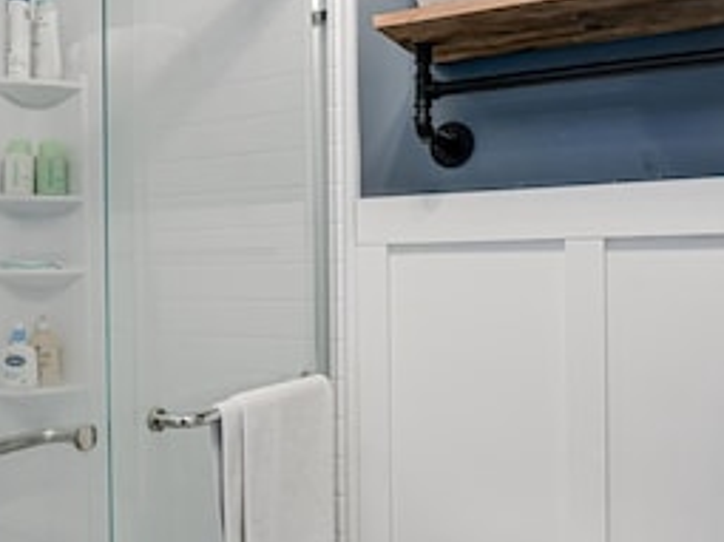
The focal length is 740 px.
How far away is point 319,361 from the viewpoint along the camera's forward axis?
1.42 meters

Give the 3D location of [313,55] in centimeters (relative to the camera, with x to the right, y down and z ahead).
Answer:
(-10, -42, 145)

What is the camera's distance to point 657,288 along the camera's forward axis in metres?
1.20

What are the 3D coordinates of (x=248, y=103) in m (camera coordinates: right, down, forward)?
(-0.21, -0.30, 1.32)

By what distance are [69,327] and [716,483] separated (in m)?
1.09

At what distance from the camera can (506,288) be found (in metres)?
1.29

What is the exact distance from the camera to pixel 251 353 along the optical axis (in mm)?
1288

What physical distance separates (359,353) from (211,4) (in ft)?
2.24

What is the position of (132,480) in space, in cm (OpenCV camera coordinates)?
(-36, 33, 114)

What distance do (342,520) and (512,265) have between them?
0.59m

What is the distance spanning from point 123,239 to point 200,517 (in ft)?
1.57

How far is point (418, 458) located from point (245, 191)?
58 centimetres

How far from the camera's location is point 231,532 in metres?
1.14

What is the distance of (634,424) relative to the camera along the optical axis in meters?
1.21

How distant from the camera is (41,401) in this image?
1.34 meters

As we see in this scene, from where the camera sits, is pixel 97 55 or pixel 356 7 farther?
pixel 356 7

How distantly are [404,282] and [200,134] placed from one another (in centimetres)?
45

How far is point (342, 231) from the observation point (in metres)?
1.43

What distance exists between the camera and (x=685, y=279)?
1.18 meters

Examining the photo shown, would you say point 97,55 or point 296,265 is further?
point 296,265
